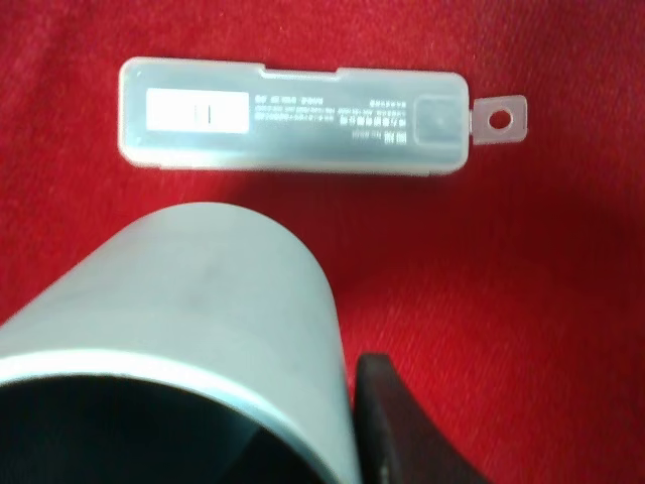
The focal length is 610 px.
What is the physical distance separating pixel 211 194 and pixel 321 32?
0.243ft

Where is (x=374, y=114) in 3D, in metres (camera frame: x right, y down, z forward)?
(0.019, -0.045, 0.220)

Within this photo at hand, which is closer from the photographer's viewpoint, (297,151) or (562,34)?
(297,151)

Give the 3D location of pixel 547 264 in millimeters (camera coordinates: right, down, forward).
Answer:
(88, 10, 239)

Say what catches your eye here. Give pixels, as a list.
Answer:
- cup (190, 292)
- clear case (292, 116)

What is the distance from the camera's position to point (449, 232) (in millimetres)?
236

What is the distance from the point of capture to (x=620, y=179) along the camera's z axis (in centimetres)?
24.4

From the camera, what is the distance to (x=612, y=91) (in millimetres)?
245

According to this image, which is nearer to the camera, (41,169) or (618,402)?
(41,169)

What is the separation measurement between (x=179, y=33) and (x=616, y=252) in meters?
0.19

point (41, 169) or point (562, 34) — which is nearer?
point (41, 169)

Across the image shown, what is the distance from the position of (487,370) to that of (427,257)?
4.9cm

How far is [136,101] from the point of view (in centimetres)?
20.8

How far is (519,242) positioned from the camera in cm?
23.9

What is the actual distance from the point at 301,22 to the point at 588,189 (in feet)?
0.42

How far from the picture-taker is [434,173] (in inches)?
9.26

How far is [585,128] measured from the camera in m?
0.24

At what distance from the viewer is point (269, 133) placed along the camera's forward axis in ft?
0.70
